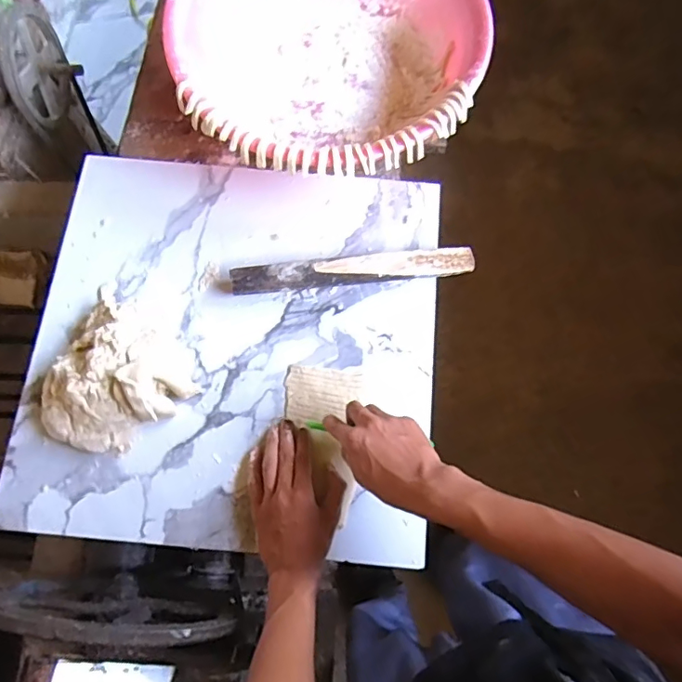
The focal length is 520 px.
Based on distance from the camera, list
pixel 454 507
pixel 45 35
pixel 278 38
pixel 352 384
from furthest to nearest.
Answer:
pixel 45 35, pixel 278 38, pixel 352 384, pixel 454 507

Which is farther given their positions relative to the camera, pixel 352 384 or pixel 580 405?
pixel 580 405

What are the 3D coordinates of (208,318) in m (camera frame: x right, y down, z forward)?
(-0.168, -0.029, 0.661)

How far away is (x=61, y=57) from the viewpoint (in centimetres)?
101.0

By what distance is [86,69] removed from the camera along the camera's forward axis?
1.88 m

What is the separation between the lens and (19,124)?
0.99m

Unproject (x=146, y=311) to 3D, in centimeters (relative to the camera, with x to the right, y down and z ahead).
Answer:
(-24.3, -3.7, 65.2)

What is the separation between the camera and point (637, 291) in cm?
176.7

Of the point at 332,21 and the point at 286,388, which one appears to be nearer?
the point at 286,388

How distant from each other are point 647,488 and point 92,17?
8.091ft

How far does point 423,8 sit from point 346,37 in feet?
0.40

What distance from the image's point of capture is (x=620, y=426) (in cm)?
166.8

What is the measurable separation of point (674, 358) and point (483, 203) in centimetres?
78.9

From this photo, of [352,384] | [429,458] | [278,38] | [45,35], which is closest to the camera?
[429,458]

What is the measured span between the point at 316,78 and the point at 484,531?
66.5cm

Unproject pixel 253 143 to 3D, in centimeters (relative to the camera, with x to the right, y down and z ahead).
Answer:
(-10.4, -23.4, 61.8)

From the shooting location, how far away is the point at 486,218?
1701 millimetres

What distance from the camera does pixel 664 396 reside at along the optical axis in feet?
5.50

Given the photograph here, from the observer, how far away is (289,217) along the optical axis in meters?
0.70

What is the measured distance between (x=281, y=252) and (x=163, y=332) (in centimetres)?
18.4

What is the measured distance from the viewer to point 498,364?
1.49 metres

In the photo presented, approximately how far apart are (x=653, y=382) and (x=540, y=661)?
58.49 inches

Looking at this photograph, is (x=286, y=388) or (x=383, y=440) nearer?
(x=383, y=440)
